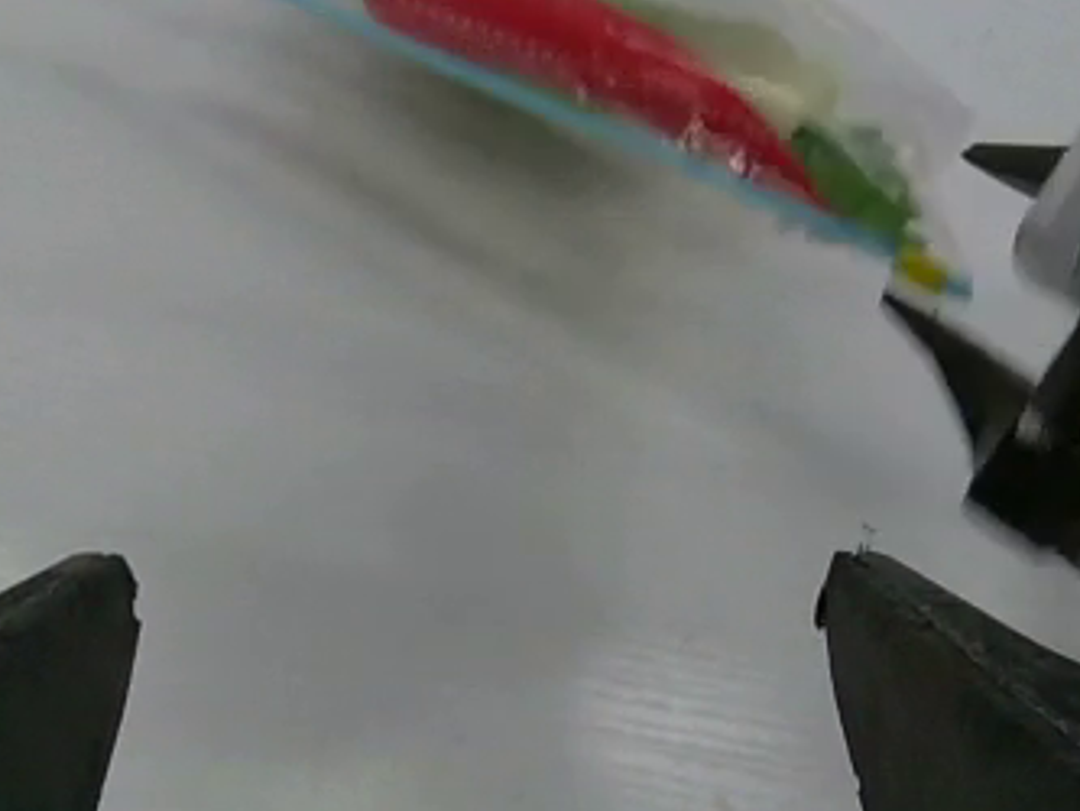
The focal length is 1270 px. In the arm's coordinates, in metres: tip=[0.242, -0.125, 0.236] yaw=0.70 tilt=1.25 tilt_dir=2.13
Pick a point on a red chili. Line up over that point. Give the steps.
Red chili: pixel (494, 11)
Where the gripper would land: (186, 756)
Gap right in the image ≈ 0.054 m
Gap up in the image ≈ 0.193 m
Image right, in the arm's axes = (cos(yaw), sin(yaw)) = (cos(0.70), sin(0.70)) = (0.765, 0.644)
Image up, in the arm's axes = (-sin(yaw), cos(yaw)) = (-0.644, 0.765)
Move = gap right × image right + gap up × image up = 0.054 × (0.765, 0.644) + 0.193 × (-0.644, 0.765) = (-0.083, 0.182) m
Target = tip + move = (0.242, -0.125) + (-0.083, 0.182) = (0.159, 0.057) m
Length of the move = √((-0.083)² + 0.182²) = 0.200 m
Lined up before moving (within 0.02 m)? 0.200 ≥ 0.02, so no
